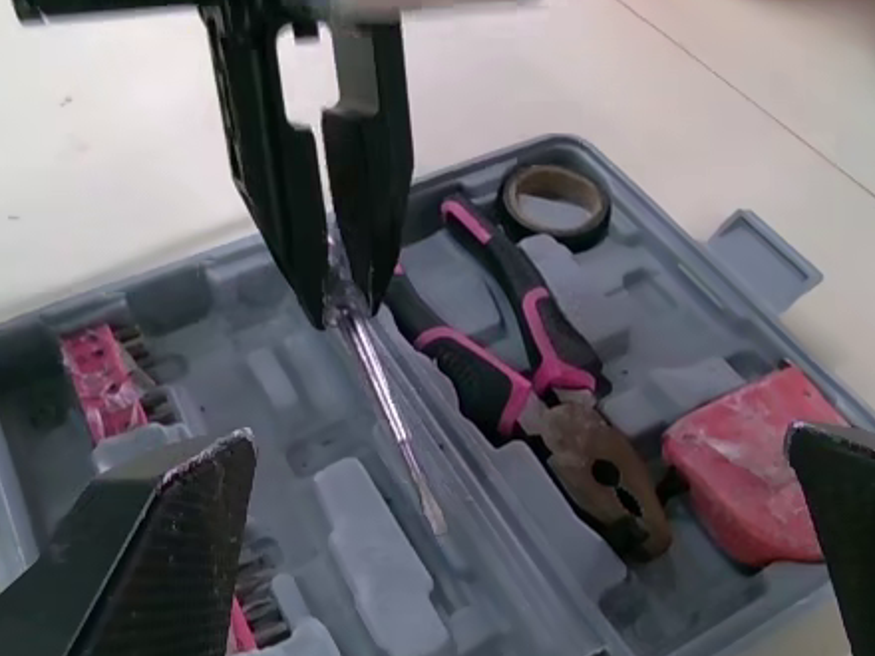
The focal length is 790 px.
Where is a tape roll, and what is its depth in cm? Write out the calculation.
Position in the image: (561, 203)
Edge pixels: (500, 193), (608, 218)
Apparent size = √((608 − 500)² + (218 − 193)²) = 111 px
True size ≈ 4.3 cm
Distance = focal length × true size / apparent size = 790 × 4.3 / 111 = 30.6 cm
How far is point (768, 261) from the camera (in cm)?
27.3
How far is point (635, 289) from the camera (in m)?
0.284
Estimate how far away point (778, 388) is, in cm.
24.8
